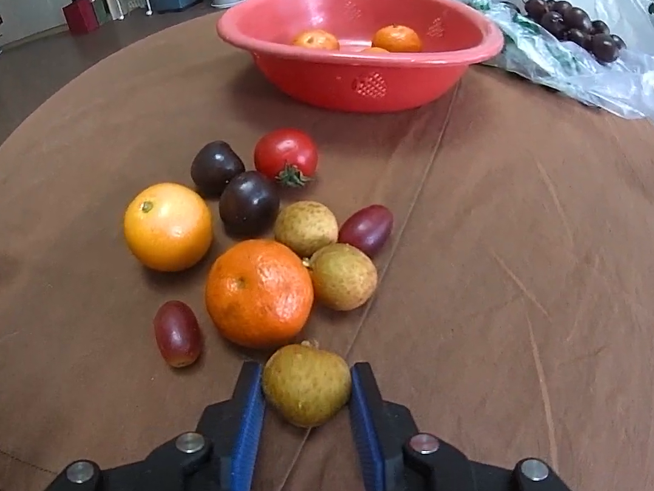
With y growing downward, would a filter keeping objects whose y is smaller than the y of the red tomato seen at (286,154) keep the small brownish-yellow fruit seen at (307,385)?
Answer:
no
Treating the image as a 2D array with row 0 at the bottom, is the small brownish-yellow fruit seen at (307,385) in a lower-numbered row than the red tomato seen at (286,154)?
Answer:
yes
